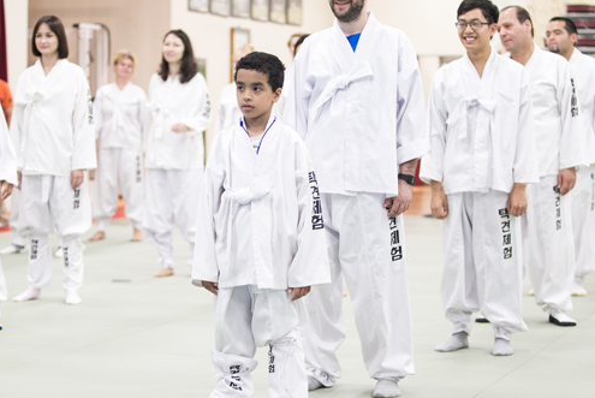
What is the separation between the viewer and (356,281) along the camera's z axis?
3.76 meters

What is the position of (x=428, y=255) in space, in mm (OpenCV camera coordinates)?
(1233, 533, 8825)

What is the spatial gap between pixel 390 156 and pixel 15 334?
98.1 inches

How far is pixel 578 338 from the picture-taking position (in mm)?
5094

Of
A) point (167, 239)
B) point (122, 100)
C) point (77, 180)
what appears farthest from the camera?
point (122, 100)

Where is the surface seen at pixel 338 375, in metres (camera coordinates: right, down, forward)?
(0.17, 0.75, 3.97)

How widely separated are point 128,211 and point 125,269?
2.20m

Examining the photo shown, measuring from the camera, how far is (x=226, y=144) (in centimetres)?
331

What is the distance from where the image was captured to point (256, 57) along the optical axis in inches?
129

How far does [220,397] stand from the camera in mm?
3291

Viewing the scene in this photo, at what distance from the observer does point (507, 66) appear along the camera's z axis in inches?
187

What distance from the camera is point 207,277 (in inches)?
128

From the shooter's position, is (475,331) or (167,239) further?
(167,239)

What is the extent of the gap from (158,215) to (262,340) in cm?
440

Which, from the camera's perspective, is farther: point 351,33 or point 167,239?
point 167,239

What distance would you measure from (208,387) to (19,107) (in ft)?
10.0

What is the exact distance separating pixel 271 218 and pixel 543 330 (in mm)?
2663

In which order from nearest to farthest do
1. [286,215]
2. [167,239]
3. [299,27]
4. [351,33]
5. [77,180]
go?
[286,215]
[351,33]
[77,180]
[167,239]
[299,27]

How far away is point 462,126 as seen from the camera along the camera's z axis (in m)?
4.68

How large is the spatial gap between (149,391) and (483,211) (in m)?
1.89

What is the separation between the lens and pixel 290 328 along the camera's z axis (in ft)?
10.7

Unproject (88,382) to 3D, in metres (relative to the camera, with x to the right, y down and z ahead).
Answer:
(-0.90, 0.79, 3.98)

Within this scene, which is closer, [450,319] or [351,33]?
[351,33]
